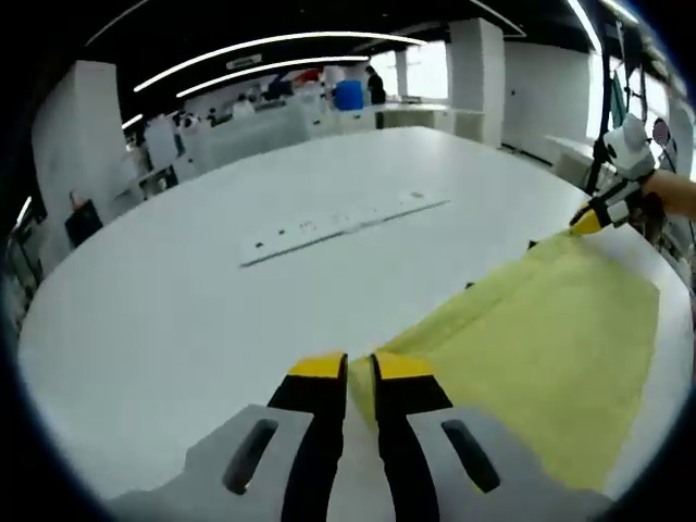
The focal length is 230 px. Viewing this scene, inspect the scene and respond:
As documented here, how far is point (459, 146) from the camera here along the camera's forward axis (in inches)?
23.65

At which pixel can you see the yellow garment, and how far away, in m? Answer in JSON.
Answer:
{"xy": [544, 326], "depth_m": 0.140}

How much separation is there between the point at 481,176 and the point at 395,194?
0.685ft

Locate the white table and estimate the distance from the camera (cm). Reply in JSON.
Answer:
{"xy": [218, 294], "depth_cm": 20.6}

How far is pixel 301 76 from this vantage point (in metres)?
4.584

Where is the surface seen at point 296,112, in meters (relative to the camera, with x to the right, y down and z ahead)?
(-0.232, -0.545, 0.735)

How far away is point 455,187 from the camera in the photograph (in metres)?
0.354

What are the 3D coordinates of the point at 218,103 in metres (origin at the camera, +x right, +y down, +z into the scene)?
(-3.590, -3.923, 4.175)

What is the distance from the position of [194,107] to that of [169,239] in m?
6.541

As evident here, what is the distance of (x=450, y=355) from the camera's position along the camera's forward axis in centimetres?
14.0

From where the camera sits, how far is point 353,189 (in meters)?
0.365

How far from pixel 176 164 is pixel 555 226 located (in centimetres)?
239.9

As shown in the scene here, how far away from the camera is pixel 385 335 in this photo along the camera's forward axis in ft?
0.534

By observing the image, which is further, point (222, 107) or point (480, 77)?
point (222, 107)

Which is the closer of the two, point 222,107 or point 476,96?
point 476,96

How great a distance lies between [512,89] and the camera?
2.861 metres

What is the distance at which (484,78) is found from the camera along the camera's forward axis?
2.531 m

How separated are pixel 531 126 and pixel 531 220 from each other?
4760 millimetres

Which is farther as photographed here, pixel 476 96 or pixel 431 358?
pixel 476 96

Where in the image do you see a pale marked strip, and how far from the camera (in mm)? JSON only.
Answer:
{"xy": [343, 218], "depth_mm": 296}
